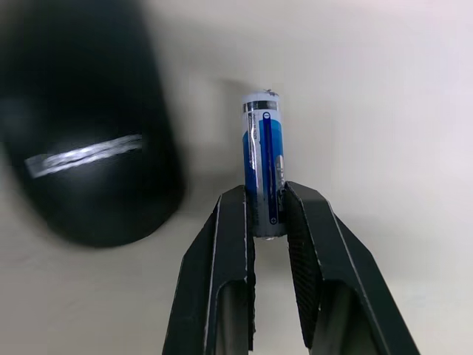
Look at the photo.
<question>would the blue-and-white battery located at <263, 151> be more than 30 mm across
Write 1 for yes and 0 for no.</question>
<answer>0</answer>
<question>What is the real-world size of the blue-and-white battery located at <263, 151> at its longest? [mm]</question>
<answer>around 46 mm</answer>
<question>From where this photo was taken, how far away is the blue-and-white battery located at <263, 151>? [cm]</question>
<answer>around 9.2 cm</answer>
